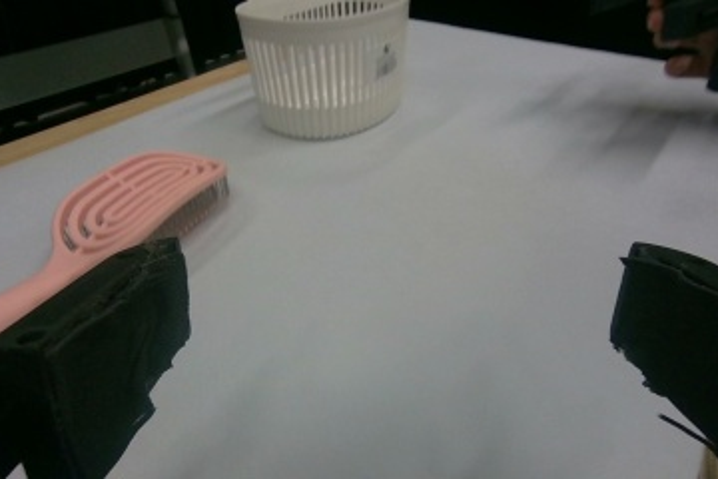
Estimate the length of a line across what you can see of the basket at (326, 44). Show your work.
Physical size ≈ 13.2 cm
Opposite edges: (252, 69), (401, 69)
Apparent size = 401 − 252 = 149 px
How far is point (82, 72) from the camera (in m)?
1.605
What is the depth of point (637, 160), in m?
0.349
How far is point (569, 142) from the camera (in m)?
0.374
